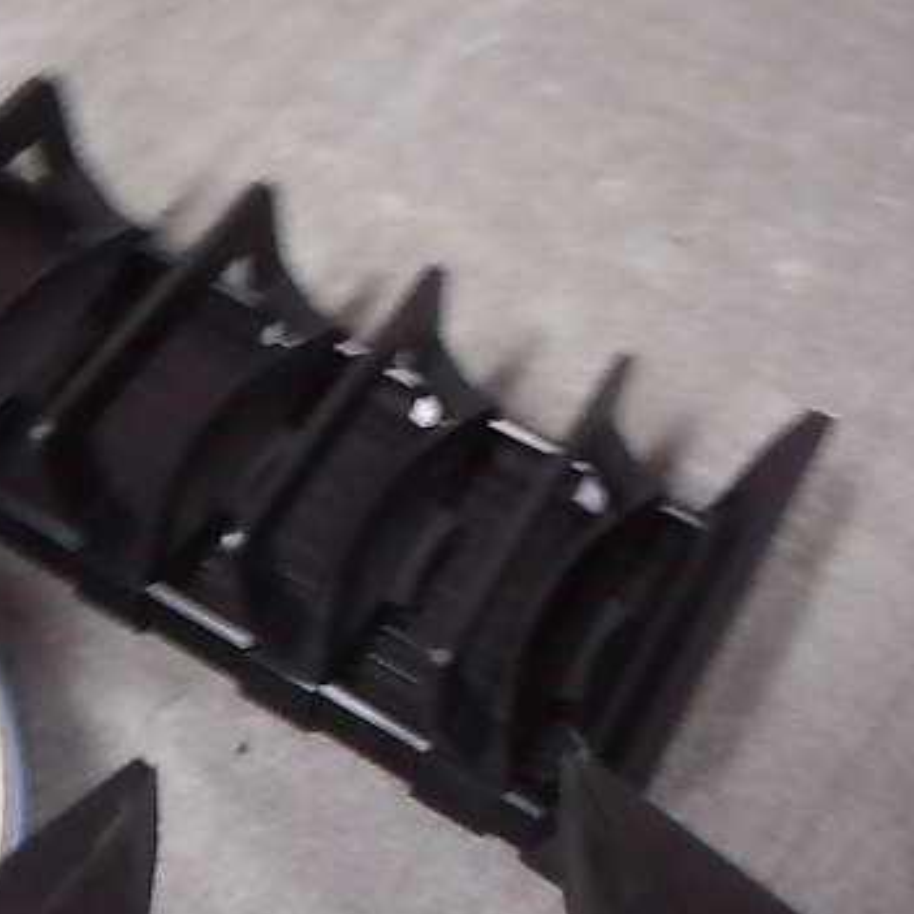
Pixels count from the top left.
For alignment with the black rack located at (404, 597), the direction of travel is right.
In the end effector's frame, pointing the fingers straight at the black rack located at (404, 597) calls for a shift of 1.4 centimetres to the right and 7.3 centimetres down.
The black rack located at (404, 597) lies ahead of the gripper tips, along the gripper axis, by 20.3 centimetres.
